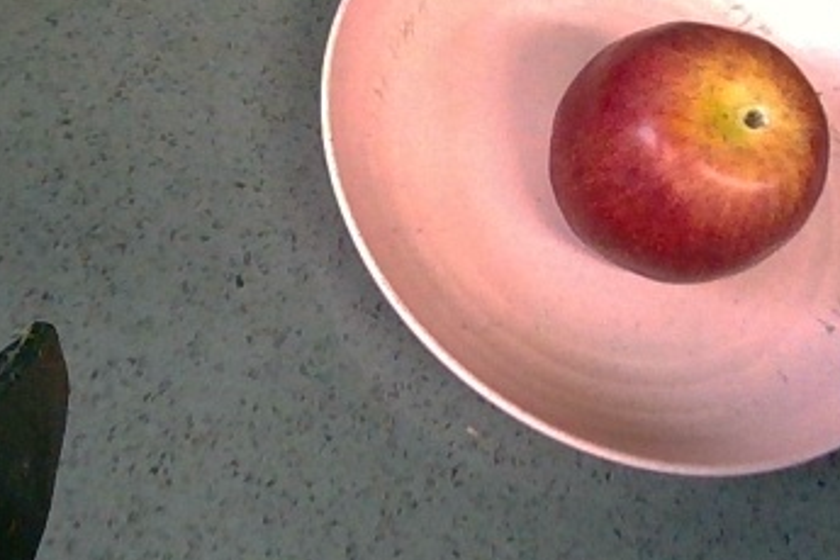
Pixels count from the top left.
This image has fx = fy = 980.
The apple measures 7.9 centimeters across.
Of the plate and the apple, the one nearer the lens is the apple.
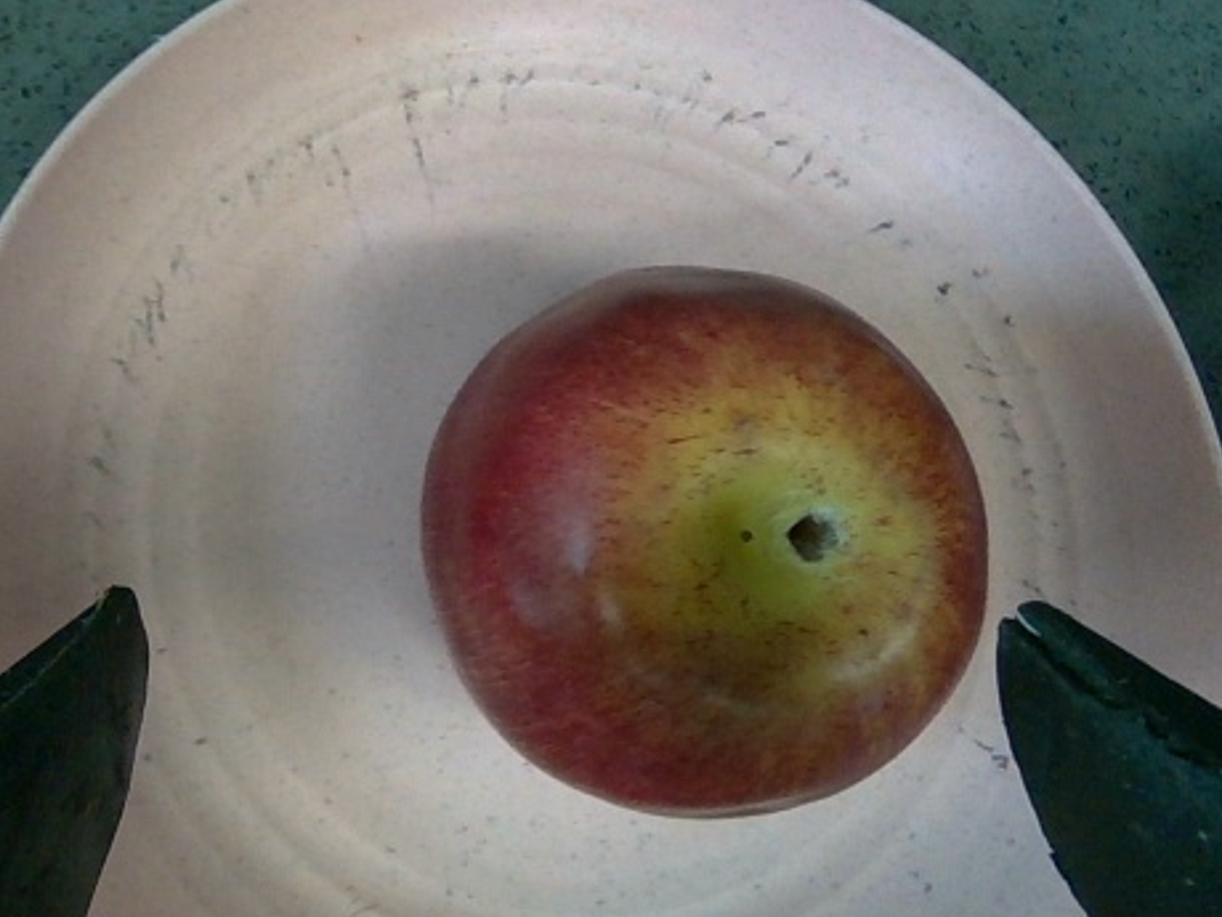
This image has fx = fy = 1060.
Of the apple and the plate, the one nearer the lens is the apple.
